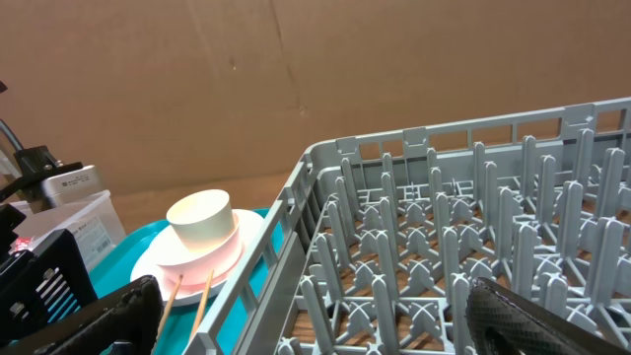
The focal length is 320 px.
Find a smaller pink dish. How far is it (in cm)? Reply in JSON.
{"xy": [184, 261], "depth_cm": 36.2}
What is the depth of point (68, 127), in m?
0.729
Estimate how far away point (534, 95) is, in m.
0.499
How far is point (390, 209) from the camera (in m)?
0.358
